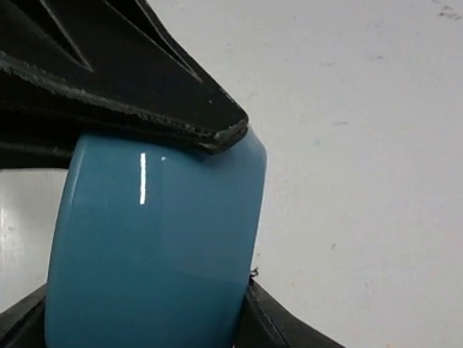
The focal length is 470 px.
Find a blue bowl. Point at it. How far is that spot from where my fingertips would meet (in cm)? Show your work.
Where the fingertips would meet: at (150, 285), depth ≈ 14.9 cm
Blue bowl: at (156, 228), depth ≈ 10.5 cm
Forward = object depth - fingertip depth = 10.5 - 14.9 = -4.4 cm
Right of the fingertips ≈ 0.3 cm
Down from the fingertips ≈ -1.8 cm
Straight-line distance = √(forward² + right² + down²) = √((-4.4)² + 0.3² + (-1.8)²) = 4.8 cm
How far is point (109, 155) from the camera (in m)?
0.105
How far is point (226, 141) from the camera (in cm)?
10.5
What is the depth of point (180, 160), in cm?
10.8
